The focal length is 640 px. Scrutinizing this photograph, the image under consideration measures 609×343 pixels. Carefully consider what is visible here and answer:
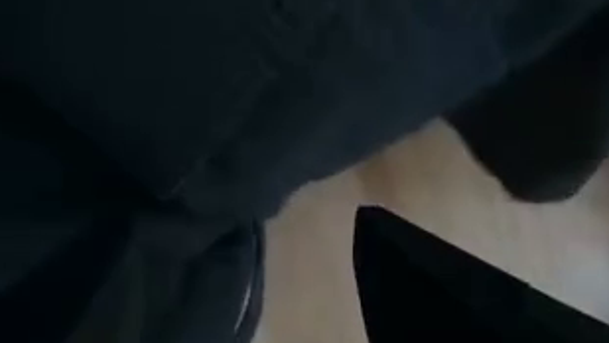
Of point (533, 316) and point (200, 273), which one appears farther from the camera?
point (200, 273)

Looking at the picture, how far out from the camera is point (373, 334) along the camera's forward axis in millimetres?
103

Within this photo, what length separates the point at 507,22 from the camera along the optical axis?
134 millimetres

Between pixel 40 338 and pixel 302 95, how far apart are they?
7.2 cm

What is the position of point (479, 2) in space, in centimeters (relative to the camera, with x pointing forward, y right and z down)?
(12.7, 3.3, -3.2)

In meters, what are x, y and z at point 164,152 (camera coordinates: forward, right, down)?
(0.122, -0.027, -0.004)

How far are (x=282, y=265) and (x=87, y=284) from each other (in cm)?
18.5

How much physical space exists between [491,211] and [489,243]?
1.7cm

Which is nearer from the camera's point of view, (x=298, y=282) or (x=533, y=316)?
(x=533, y=316)

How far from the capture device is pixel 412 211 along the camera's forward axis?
0.315 metres

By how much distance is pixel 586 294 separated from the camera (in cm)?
45.5

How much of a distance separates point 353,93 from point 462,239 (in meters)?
0.239

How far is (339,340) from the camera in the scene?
0.922ft

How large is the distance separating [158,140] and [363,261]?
4.5 cm

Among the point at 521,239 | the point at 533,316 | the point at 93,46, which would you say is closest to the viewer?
the point at 533,316

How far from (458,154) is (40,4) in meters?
0.267

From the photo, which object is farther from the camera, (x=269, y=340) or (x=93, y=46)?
(x=269, y=340)

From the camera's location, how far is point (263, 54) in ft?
0.368

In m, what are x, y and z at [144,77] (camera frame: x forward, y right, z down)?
(0.113, -0.029, -0.017)

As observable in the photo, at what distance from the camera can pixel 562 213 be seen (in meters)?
0.428

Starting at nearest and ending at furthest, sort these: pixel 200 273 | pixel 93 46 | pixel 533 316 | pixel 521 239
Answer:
pixel 533 316, pixel 93 46, pixel 200 273, pixel 521 239

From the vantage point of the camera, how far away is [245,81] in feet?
0.376

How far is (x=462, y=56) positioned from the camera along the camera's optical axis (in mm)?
132
